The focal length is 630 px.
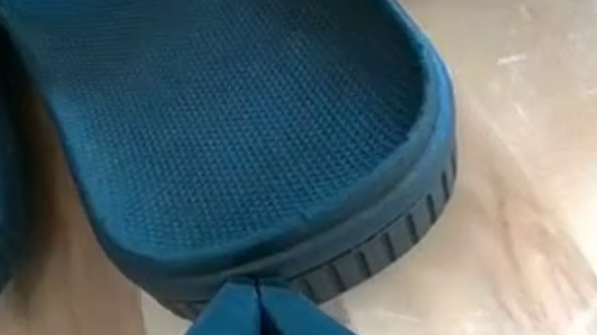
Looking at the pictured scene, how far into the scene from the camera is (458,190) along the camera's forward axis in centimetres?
13.9

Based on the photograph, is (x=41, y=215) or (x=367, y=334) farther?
(x=41, y=215)

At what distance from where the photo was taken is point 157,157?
132 millimetres

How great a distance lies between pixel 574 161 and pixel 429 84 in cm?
3.4

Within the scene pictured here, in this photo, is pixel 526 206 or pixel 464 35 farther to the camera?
pixel 464 35

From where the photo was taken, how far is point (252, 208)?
12.1cm

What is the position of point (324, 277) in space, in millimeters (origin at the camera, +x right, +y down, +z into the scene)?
(5, 21, 123)

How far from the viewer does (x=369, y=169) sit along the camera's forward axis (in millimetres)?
120

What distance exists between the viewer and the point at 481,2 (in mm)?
162

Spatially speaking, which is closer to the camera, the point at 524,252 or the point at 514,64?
the point at 524,252

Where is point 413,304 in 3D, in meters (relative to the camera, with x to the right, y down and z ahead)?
(0.022, 0.027, 0.128)

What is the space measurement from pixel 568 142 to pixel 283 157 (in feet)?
0.191

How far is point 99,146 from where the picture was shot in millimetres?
138

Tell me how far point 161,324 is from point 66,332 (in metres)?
0.026

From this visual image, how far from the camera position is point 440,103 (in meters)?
0.126

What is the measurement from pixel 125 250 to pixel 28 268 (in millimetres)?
53

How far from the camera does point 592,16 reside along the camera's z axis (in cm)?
15.2

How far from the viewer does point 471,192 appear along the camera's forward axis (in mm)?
138

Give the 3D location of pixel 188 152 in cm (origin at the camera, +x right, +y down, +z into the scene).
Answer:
(-2.3, -0.3, 13.2)

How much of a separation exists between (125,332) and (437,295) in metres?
0.069

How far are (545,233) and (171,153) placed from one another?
0.075m
